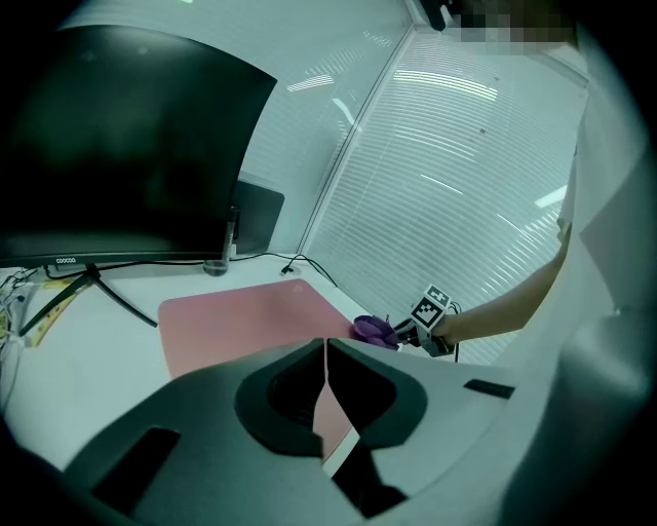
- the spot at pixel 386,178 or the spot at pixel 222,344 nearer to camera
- The spot at pixel 222,344.
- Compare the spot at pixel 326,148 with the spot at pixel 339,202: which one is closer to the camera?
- The spot at pixel 326,148.
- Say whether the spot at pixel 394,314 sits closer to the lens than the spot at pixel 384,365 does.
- No.
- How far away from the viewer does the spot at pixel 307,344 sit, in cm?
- 9.4 cm.
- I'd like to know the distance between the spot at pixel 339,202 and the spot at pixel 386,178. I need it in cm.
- 23.2 cm.
